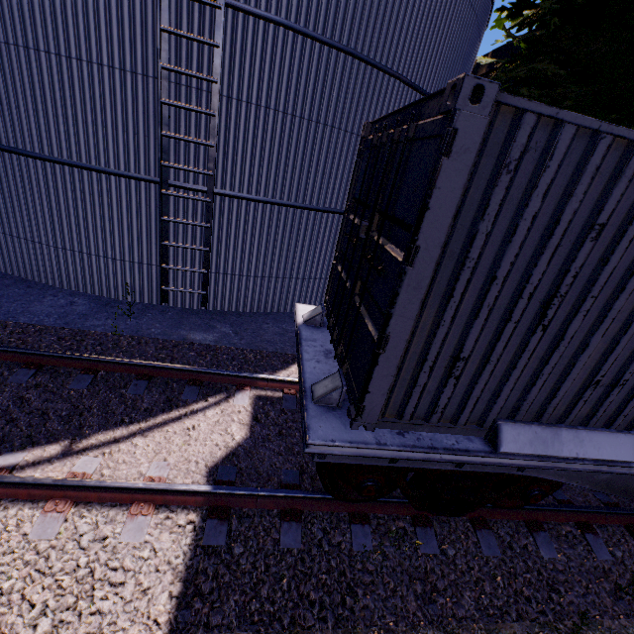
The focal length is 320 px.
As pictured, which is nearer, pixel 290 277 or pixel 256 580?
pixel 256 580

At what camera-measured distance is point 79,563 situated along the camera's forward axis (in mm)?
2824

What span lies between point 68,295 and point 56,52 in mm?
4588

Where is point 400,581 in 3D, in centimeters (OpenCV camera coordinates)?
(85, 269, 323)

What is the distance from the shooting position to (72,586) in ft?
8.84

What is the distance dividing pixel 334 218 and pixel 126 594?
24.8 feet

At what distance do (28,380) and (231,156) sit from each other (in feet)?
17.2

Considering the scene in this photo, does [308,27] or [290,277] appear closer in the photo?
[308,27]

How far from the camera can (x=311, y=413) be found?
294 cm

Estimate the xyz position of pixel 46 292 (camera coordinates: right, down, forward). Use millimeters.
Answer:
(-6063, -543, 7094)

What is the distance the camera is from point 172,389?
4930 millimetres

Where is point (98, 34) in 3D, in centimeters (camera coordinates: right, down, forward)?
(-374, -484, 542)

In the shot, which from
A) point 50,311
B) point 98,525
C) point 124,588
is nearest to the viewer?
point 124,588

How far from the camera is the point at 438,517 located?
385cm

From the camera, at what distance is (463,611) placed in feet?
10.3

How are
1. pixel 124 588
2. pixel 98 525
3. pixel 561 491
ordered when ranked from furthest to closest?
pixel 561 491, pixel 98 525, pixel 124 588

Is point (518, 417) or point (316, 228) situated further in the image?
point (316, 228)

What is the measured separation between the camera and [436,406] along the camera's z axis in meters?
2.89

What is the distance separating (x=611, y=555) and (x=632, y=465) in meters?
1.68

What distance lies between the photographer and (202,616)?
2.71 m

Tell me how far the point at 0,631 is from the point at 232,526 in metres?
1.78

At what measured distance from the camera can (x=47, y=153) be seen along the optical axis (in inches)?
245

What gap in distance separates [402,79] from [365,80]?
3.65 feet
